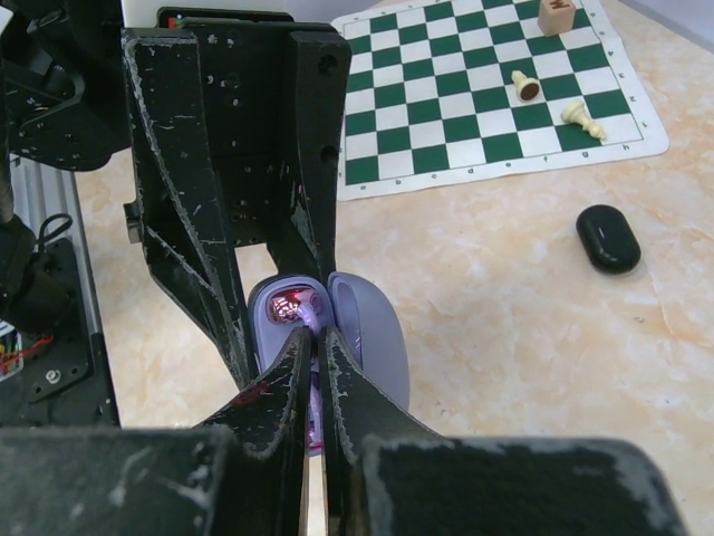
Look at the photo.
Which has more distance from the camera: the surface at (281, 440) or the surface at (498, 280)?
The surface at (498, 280).
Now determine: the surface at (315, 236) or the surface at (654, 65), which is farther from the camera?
The surface at (654, 65).
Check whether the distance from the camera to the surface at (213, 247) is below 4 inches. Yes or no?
No
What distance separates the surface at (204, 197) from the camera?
I'd estimate 6.3 inches.
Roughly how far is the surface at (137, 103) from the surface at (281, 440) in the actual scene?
Looks like 5.0 inches.
